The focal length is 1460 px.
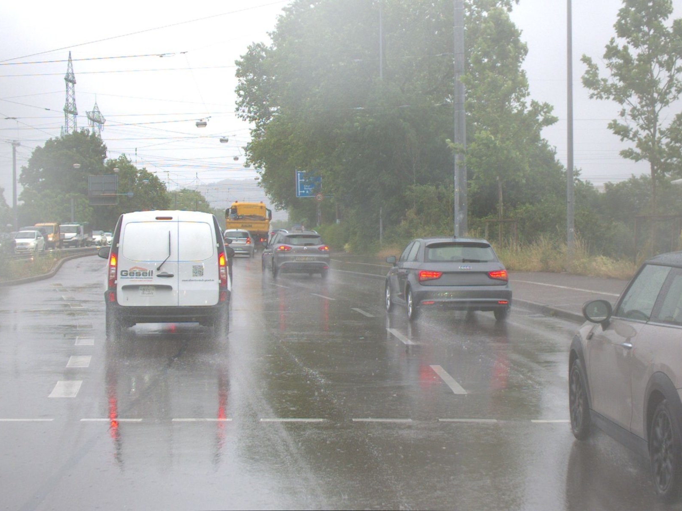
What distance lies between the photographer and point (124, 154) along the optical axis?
19552mm

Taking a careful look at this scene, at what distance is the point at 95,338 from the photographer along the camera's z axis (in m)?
19.5

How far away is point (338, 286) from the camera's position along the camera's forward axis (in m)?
43.0

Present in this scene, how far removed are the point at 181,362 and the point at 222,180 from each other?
2528mm

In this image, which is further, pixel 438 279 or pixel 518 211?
pixel 518 211

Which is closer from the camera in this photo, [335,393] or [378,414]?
[378,414]

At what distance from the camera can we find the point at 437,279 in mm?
23280

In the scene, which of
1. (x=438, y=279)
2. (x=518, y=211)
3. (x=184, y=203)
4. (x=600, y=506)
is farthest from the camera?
(x=518, y=211)

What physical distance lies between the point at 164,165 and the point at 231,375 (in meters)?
2.98

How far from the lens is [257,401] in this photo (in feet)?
64.7

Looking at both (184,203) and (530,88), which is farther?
(530,88)

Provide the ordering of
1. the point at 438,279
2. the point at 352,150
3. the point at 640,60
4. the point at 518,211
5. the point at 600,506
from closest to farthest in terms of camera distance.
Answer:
the point at 600,506
the point at 438,279
the point at 640,60
the point at 518,211
the point at 352,150

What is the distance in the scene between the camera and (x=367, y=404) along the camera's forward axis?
42.9 feet

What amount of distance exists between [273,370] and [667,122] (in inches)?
912

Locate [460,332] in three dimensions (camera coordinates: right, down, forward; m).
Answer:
(1.75, 1.12, 21.41)

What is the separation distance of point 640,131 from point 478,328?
15.3 meters

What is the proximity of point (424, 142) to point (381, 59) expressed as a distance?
6.77 meters

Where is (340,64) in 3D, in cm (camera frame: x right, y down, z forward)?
(-2, -931, 7170)

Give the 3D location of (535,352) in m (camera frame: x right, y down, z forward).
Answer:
(3.07, 1.52, 23.12)

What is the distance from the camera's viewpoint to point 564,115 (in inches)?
1923

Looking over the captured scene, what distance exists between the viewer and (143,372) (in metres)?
19.7

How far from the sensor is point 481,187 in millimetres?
58634

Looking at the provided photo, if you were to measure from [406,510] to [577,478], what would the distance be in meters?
1.51
